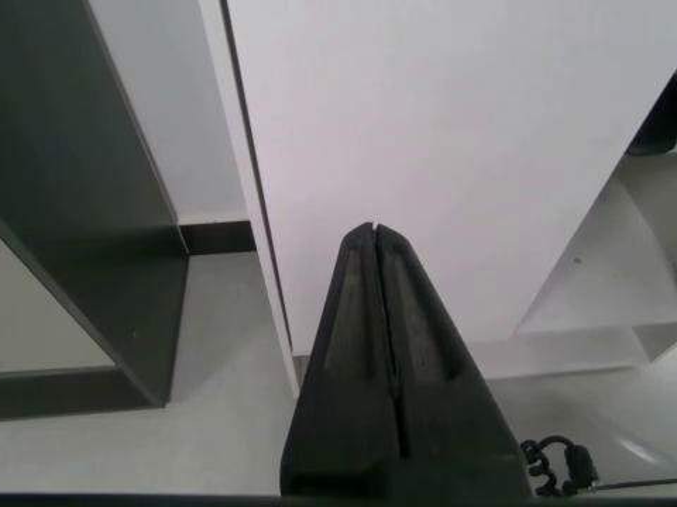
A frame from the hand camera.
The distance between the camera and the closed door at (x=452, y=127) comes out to 11.2 inches.
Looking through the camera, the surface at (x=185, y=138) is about 23.1 inches away.
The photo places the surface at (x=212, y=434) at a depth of 22.8 inches.
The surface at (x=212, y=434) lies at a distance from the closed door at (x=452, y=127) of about 19.1 inches.
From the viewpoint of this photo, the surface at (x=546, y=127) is 11.3 inches away.
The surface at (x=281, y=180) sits 12.2 inches from the camera.
